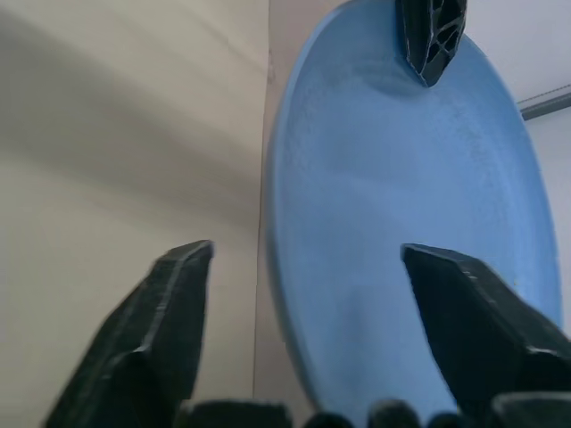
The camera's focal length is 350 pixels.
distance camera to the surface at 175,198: 0.24 m
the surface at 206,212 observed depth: 0.26 m
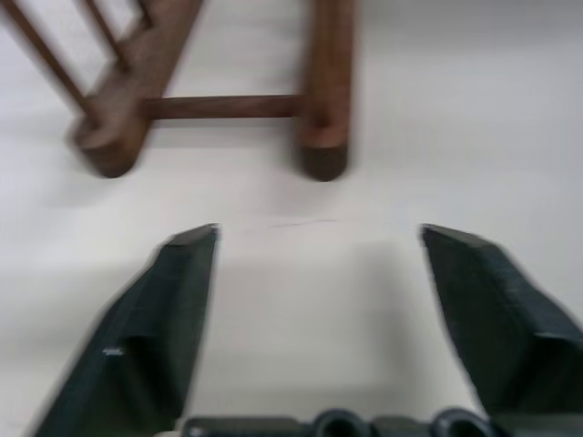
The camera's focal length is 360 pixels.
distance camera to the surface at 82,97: 0.14 m
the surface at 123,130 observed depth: 0.15 m
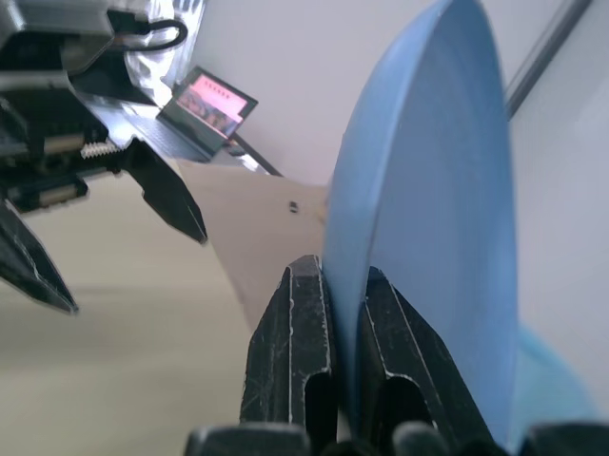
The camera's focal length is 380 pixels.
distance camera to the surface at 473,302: 0.19 m
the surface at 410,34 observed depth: 0.08 m
